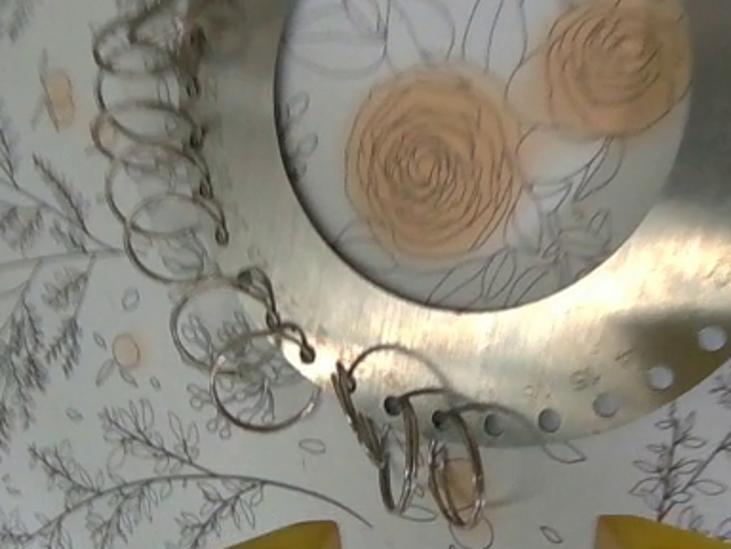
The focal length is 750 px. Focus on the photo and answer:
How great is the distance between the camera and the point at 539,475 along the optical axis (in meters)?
0.143

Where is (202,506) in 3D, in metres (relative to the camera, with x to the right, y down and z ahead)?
(-0.040, 0.057, 0.189)

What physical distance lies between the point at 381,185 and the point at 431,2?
0.123 ft

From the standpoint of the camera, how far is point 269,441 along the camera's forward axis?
0.580ft

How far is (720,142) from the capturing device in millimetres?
119

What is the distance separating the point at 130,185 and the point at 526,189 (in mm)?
102

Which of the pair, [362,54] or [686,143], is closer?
[686,143]

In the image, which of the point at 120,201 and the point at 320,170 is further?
the point at 120,201

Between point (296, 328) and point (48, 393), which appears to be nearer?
point (296, 328)

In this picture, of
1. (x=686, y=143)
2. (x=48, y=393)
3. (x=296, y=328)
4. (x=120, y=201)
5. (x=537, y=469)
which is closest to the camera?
(x=686, y=143)

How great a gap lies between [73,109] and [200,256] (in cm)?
5.4

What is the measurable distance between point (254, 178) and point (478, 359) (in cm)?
6.5

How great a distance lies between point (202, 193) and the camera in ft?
0.586

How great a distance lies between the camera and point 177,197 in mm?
183

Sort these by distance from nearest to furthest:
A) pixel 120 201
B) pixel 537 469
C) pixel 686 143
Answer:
pixel 686 143
pixel 537 469
pixel 120 201

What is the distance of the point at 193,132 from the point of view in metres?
0.178

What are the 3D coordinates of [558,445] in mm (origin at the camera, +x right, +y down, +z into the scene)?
(37, 33, 140)

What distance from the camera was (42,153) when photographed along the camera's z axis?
20.6cm

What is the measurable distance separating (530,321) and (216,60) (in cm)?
9.2

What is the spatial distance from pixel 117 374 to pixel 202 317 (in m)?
0.034

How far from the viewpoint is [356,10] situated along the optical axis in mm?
153

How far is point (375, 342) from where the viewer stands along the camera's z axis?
15.8 cm

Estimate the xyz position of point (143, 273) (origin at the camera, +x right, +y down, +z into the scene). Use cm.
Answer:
(-5.4, 0.0, 19.2)
